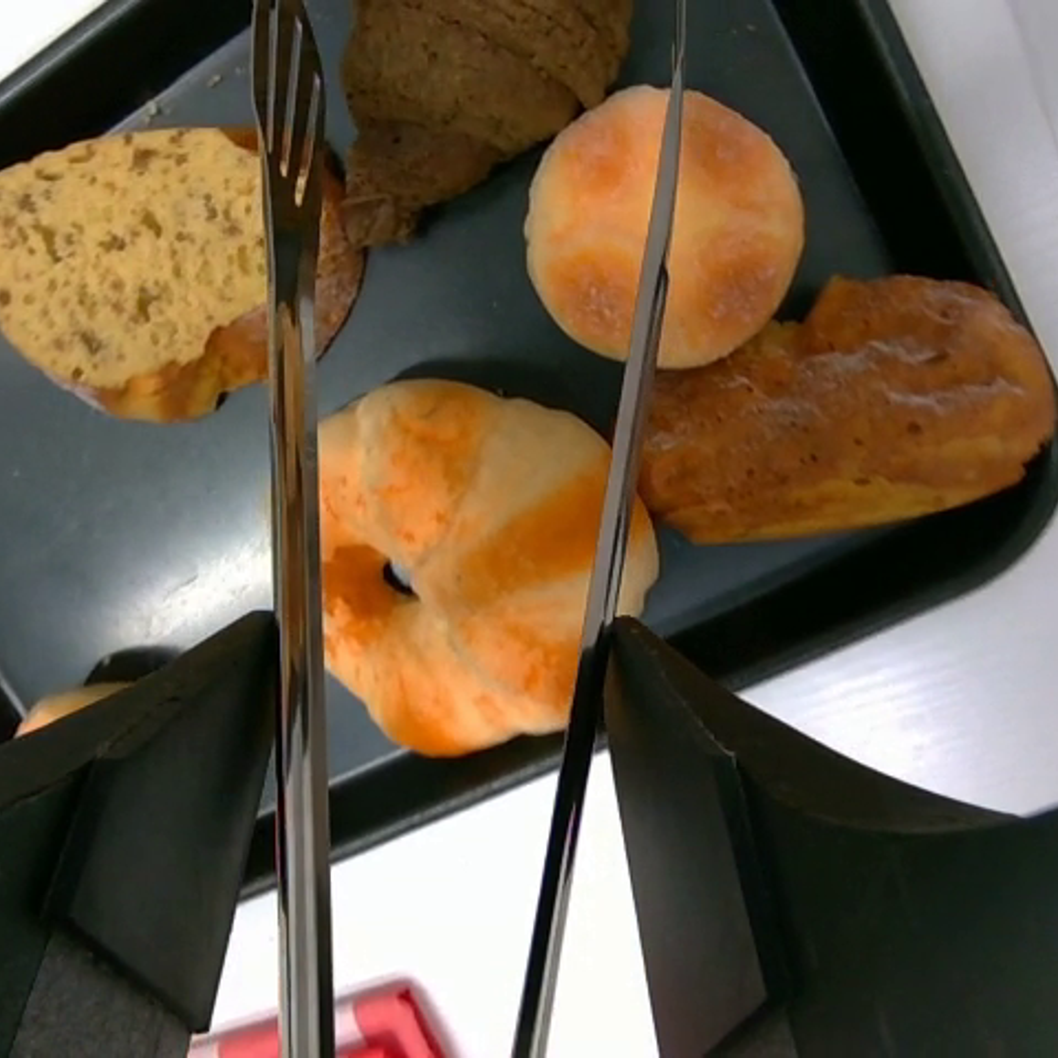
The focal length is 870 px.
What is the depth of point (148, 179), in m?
0.229
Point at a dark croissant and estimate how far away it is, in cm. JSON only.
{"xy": [477, 76], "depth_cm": 19.6}
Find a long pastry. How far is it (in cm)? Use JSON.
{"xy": [851, 428], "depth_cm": 19.7}
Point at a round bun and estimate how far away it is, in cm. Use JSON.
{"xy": [732, 230], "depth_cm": 20.2}
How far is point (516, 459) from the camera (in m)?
0.216
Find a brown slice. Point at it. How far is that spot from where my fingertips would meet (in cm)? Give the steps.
Where the fingertips would meet: at (439, 634), depth ≈ 14.9 cm
Brown slice: at (124, 265), depth ≈ 23.7 cm
Forward = object depth - fingertip depth = 23.7 - 14.9 = 8.8 cm
Right of the fingertips ≈ -9.1 cm
Down from the fingertips ≈ -9.0 cm
Total distance = sqrt(forward^2 + right^2 + down^2) = sqrt(8.8^2 + (-9.1)^2 + (-9.0)^2) = 15.5 cm
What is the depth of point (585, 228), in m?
0.207
